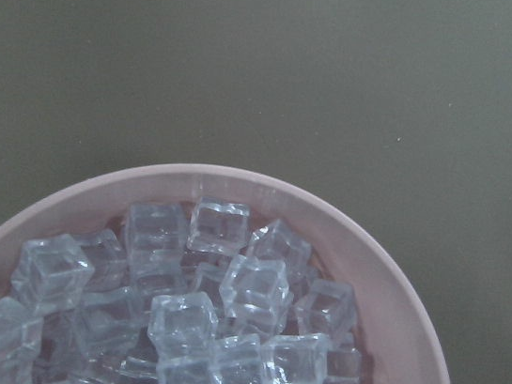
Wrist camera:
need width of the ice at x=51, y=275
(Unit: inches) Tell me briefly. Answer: roughly 1.2 inches
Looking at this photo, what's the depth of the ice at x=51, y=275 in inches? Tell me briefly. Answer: Close to 6.4 inches.
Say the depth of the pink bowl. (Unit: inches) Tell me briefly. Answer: Around 8.2 inches.
